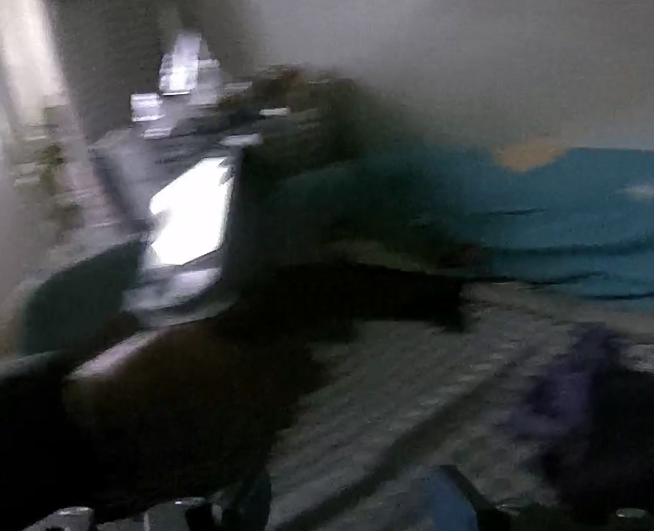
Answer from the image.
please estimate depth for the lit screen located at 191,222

24.6 centimetres

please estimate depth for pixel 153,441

22.1 centimetres

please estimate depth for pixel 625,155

49.8 centimetres

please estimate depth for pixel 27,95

225.4 centimetres

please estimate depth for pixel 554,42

58.3 centimetres

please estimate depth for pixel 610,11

50.2 centimetres

